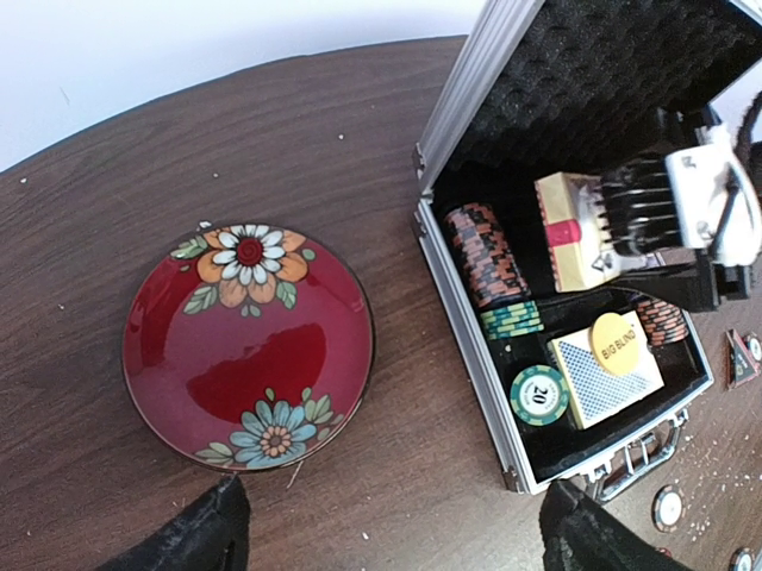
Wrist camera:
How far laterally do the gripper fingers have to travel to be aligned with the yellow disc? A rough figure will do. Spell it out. Right one hundred fifty-seven millimetres.
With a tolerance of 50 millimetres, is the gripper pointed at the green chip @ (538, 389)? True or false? False.
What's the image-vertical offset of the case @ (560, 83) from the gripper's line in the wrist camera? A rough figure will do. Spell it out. Up one hundred twenty millimetres.
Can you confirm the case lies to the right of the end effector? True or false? True.
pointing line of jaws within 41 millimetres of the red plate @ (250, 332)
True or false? False.
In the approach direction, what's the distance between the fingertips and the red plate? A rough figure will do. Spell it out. One hundred forty-five millimetres.
